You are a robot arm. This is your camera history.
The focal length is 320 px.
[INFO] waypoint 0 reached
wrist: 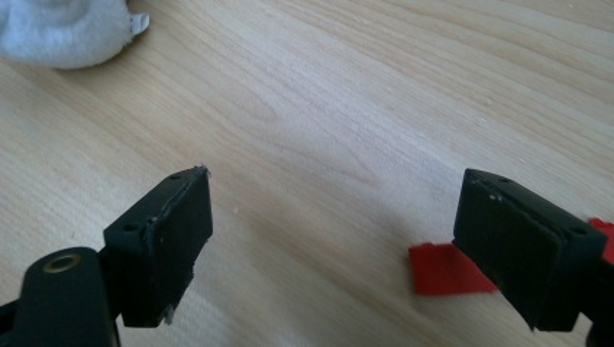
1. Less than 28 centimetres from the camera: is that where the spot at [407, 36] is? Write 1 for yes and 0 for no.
1
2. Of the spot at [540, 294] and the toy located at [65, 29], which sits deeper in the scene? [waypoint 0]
The toy located at [65, 29], it's more distant.
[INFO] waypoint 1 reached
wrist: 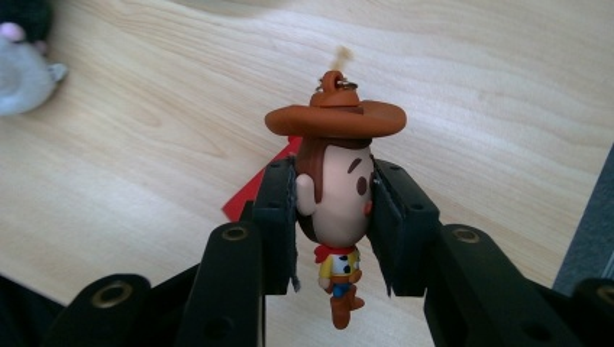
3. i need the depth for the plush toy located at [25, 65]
Close to 18.4 centimetres.
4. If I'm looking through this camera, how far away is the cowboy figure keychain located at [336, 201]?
That's 9.0 centimetres.
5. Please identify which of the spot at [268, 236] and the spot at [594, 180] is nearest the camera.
Closer: the spot at [268, 236]
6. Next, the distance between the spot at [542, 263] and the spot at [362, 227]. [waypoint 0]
Close to 6.3 centimetres.
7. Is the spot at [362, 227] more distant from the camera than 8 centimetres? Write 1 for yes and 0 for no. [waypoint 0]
1
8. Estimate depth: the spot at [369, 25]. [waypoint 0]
About 14.4 centimetres.
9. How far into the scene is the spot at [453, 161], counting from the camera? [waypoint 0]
I'd estimate 12.8 centimetres.
